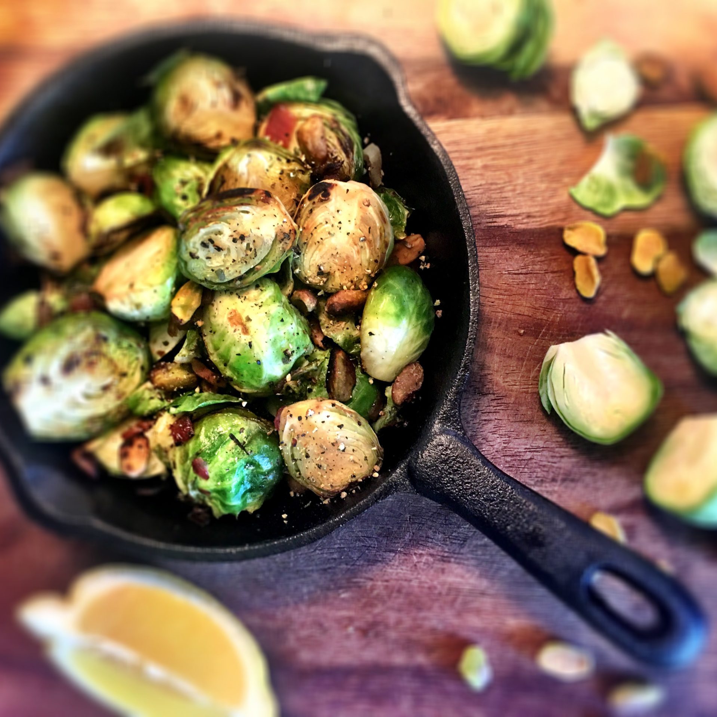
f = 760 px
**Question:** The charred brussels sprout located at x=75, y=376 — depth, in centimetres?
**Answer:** around 24.6cm

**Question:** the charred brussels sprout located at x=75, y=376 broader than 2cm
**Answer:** yep

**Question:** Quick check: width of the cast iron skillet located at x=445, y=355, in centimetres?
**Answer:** around 15.7cm

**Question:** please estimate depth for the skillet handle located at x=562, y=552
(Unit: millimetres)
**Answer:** around 201mm

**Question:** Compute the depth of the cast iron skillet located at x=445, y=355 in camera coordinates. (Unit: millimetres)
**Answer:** around 220mm

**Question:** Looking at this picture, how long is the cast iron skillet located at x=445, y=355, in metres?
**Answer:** around 0.269m

